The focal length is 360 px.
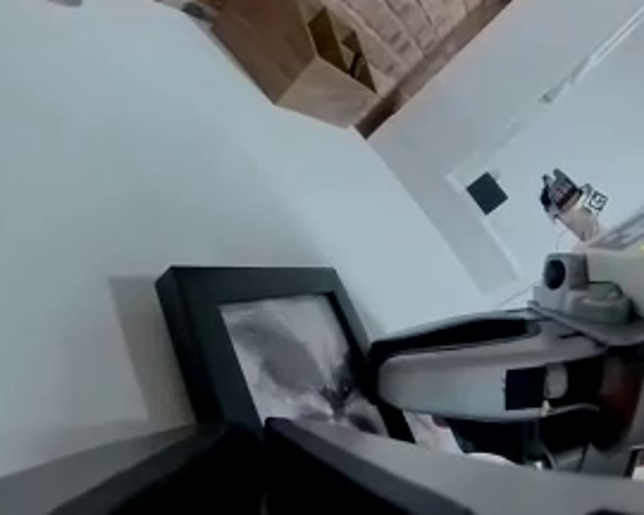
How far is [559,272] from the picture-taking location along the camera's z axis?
0.203 metres

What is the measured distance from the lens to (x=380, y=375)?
0.585 feet

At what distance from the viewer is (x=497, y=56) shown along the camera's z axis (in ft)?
2.921

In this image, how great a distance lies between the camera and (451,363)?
165 mm

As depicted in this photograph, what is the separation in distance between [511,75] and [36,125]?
1.085 m

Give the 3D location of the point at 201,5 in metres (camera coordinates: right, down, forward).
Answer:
(-0.145, -0.334, 0.393)

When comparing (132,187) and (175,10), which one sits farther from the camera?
(175,10)

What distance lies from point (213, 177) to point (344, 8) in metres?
0.560

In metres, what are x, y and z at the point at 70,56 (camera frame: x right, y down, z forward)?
(-0.158, -0.133, 0.176)

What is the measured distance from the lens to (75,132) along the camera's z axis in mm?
149

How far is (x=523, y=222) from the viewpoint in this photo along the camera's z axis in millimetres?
1983

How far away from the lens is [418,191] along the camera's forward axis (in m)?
1.065

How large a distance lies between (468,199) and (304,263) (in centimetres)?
105.1

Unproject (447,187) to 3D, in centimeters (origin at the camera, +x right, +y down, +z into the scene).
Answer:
(36.1, -19.7, 102.9)

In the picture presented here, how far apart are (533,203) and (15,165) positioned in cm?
226.4

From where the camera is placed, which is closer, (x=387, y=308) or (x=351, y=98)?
(x=387, y=308)

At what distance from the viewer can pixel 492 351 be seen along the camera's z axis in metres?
0.165

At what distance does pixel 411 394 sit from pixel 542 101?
165.4 centimetres

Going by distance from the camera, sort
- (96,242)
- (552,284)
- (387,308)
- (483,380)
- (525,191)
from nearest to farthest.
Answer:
1. (96,242)
2. (483,380)
3. (552,284)
4. (387,308)
5. (525,191)

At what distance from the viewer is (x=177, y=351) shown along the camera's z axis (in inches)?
5.06

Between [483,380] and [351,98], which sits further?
[351,98]

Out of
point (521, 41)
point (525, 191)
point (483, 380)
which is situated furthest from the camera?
point (525, 191)

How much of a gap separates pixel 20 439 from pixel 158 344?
0.060 metres
